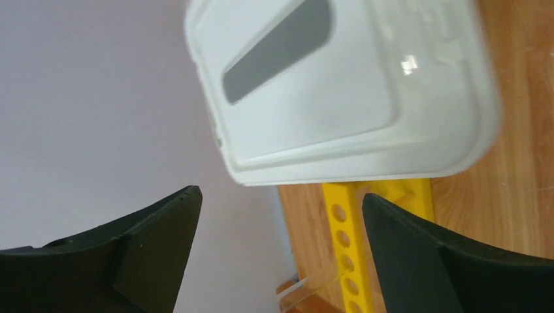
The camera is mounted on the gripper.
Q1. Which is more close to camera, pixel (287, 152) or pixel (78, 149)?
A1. Pixel (287, 152).

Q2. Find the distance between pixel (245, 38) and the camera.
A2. Around 23.8cm.

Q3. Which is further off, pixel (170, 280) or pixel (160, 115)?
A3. Pixel (160, 115).

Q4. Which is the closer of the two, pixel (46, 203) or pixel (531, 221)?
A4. Pixel (531, 221).

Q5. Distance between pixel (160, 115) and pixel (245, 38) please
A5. Around 32.7cm.

